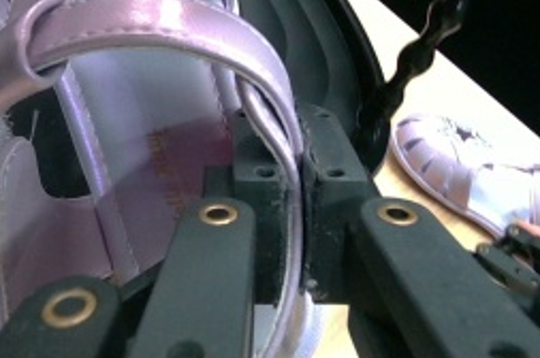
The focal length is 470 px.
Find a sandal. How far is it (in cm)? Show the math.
Location: (500, 194)
Endpoints: (485, 229), (514, 165)
Span in pixels = sqrt((514 - 485)^2 + (229 - 165)^2) = 70 px
True span ≈ 5.4 cm
Distance from the camera = focal length * true span / span in pixels = 470 * 5.4 / 70 = 36.3 cm
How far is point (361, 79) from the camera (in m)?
0.256
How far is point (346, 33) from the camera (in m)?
0.262
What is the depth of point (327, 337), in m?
0.271
